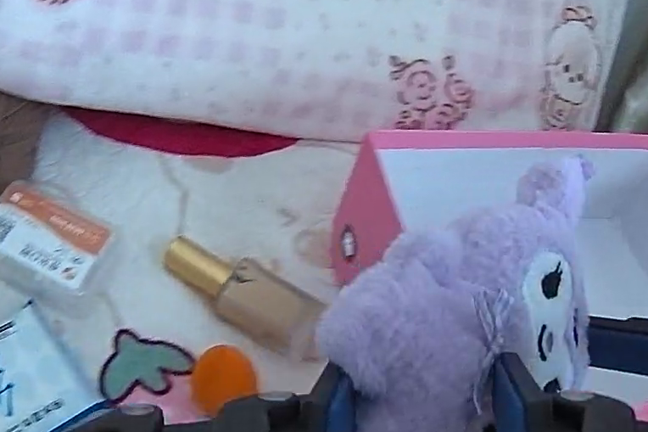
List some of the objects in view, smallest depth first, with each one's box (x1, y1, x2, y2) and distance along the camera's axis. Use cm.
1. orange ball: [190, 345, 259, 418], 33.1 cm
2. foundation bottle: [164, 237, 325, 360], 38.7 cm

